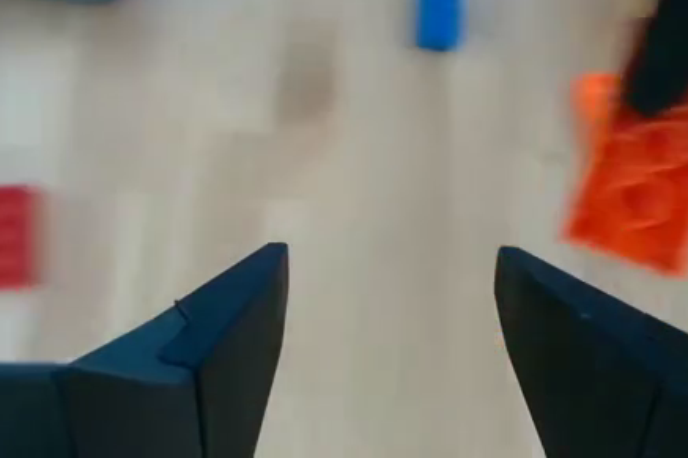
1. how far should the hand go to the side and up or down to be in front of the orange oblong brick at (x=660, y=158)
The offset is 73 millimetres to the right and 15 millimetres up.
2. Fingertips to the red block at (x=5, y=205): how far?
Approximately 300 millimetres.
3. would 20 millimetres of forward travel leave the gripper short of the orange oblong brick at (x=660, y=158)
Yes.
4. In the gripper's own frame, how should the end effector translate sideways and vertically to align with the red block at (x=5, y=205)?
The alignment correction needed for the red block at (x=5, y=205) in the gripper's own frame is 222 millimetres to the left and 66 millimetres down.
